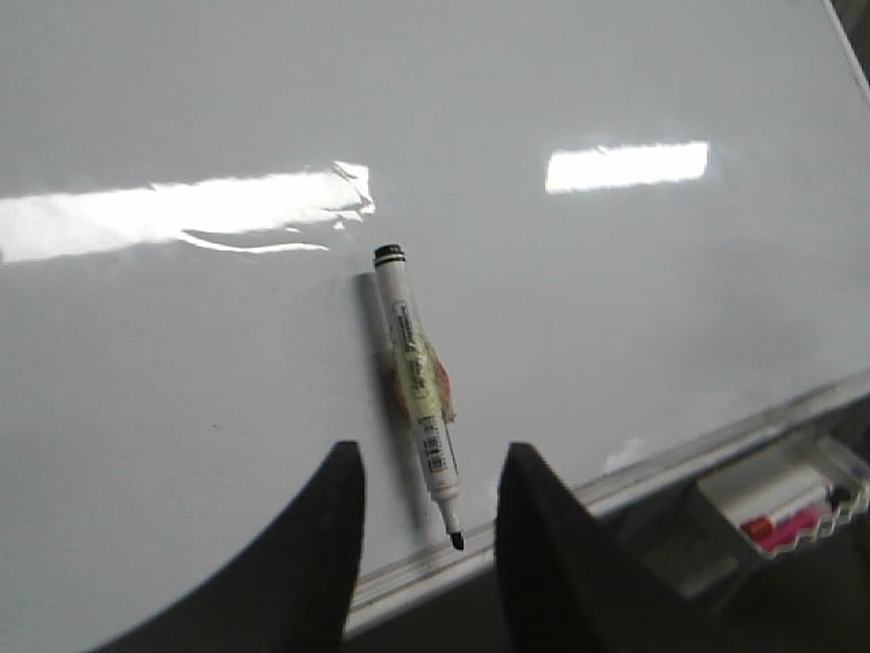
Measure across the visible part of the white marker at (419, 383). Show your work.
Physical size ≈ 14.4 cm
Edge pixels: (386, 245), (460, 549)
Size in the image = sqrt((460 - 386)^2 + (549 - 245)^2) = 313 px
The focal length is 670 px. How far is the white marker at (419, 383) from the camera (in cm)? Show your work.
Depth = focal length * physical size / size in the image = 670 * 14.4 / 313 = 30.8 cm
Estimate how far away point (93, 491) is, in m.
0.24
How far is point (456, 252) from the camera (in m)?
0.36
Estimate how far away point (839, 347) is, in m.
0.54
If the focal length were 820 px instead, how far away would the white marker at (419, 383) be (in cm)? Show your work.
Depth = focal length * physical size / size in the image = 820 * 14.4 / 313 = 37.7 cm
